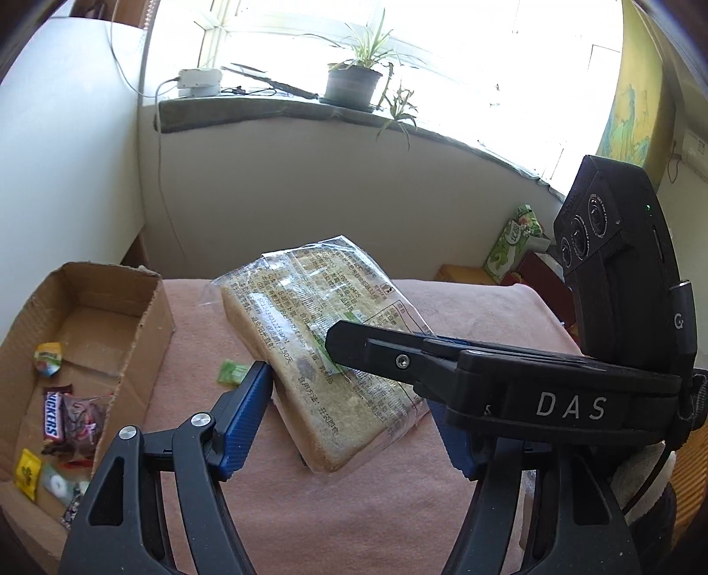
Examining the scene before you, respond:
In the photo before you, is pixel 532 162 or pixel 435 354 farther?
pixel 532 162

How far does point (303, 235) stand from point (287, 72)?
886 millimetres

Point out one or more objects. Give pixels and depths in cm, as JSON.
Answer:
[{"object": "pink cloth", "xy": [375, 508], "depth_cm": 15.8}, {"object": "potted plant", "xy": [354, 83], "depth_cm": 50.8}, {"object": "green sweet", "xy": [232, 370], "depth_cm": 22.1}, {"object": "open cardboard box", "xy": [151, 336], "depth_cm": 17.7}]

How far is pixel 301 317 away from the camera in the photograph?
0.126 metres

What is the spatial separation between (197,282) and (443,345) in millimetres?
296

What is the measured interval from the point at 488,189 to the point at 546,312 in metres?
0.529

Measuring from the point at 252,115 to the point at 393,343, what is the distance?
0.608 m

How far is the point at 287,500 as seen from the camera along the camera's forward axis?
0.152 meters

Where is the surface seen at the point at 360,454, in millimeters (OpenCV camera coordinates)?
(5, 69, 103)

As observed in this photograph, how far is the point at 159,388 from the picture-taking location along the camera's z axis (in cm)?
18.7

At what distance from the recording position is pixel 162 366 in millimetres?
202

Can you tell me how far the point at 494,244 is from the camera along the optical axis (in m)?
0.951

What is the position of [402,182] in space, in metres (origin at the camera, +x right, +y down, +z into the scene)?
(0.144, -0.303, 0.688)

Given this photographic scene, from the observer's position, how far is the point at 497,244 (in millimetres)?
939

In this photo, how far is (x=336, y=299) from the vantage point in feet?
0.451

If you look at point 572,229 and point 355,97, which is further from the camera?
point 355,97

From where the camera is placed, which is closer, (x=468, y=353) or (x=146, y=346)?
(x=468, y=353)

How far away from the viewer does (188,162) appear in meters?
0.498
